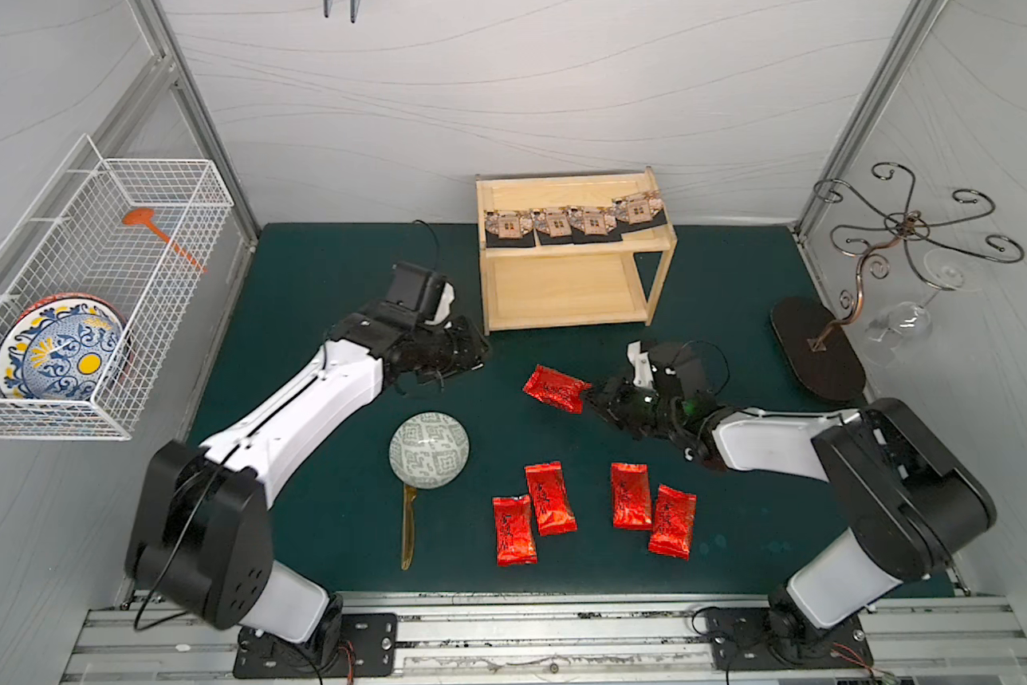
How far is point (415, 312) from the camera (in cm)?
67.0
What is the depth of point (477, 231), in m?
0.93
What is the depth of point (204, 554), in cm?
42.9
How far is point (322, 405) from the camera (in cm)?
52.2
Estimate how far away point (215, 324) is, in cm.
113.7
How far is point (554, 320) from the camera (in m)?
1.07
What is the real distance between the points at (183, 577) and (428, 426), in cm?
49.1
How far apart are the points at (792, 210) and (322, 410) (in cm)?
109.6
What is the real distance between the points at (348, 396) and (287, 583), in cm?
19.5
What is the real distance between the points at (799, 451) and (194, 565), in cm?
53.2
